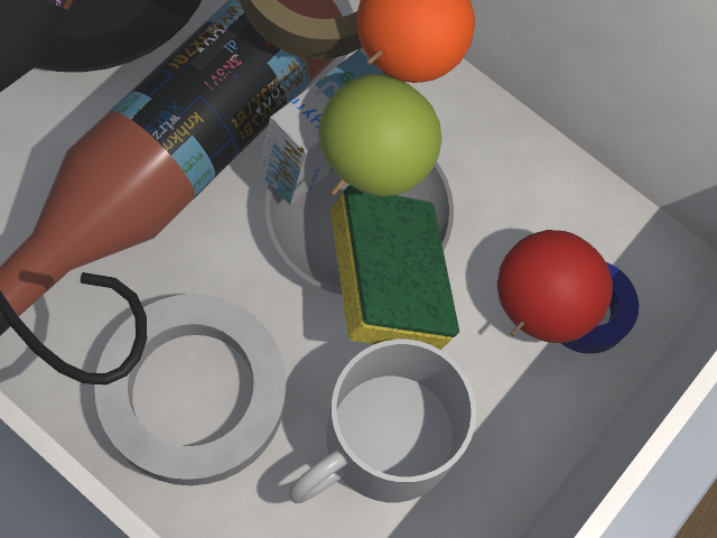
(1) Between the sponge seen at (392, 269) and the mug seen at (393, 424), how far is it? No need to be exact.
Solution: 4 inches
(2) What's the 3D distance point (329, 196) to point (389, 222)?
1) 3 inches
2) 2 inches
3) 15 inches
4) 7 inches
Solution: 1) 3 inches
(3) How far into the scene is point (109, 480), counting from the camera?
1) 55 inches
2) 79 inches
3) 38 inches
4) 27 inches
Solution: 4) 27 inches
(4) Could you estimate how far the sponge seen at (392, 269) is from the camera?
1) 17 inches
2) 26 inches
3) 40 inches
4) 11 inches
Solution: 2) 26 inches
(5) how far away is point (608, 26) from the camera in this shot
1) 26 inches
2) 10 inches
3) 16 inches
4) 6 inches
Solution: 1) 26 inches
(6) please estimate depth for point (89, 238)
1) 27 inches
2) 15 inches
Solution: 1) 27 inches
